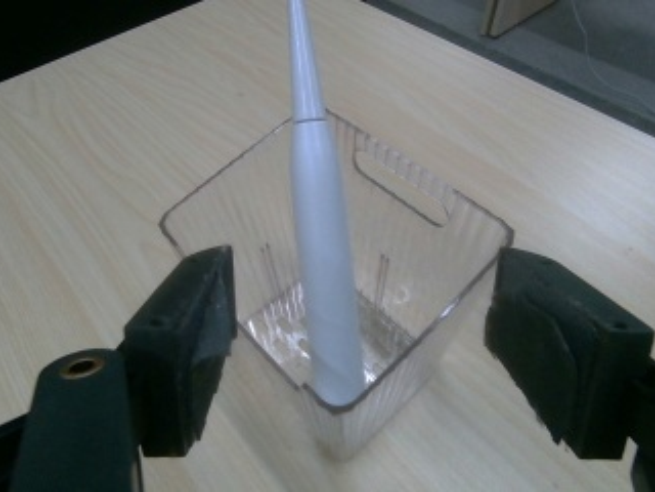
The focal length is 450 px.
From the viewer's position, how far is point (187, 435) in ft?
0.23

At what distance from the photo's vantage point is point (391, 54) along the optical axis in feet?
1.43

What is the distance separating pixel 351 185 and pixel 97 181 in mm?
231

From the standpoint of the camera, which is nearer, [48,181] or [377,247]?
[377,247]

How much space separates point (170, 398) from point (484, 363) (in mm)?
218

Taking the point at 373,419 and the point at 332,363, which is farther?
the point at 332,363

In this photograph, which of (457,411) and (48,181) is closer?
(457,411)

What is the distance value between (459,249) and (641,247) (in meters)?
0.19

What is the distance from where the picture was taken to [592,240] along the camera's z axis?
29.8cm

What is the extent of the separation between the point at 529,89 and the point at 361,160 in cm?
25.9

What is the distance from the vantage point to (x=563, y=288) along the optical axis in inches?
3.08

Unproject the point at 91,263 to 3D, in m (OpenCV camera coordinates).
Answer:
(-0.160, 0.012, 0.299)

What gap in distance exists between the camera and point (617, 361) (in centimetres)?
6.7

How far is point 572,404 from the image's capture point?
7.2 cm

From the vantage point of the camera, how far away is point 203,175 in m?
0.34

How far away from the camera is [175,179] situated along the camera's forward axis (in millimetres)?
343

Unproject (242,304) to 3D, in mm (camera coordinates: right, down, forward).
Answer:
(-49, 33, 256)

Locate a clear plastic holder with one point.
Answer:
(402,218)
